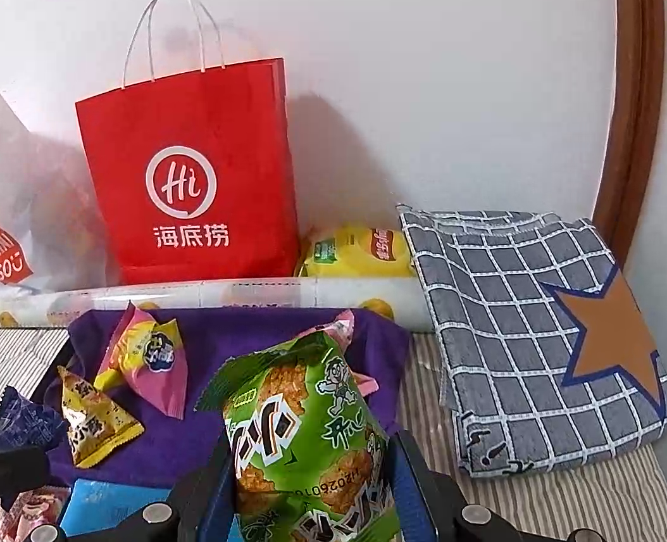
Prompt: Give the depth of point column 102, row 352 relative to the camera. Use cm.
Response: 37.4 cm

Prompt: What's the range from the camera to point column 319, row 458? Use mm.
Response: 88 mm

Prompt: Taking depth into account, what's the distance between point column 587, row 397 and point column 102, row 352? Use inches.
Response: 19.9 in

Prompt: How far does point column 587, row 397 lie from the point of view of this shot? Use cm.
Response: 29.6 cm

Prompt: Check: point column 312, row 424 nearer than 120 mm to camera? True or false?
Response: true

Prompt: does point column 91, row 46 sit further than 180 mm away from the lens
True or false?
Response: true

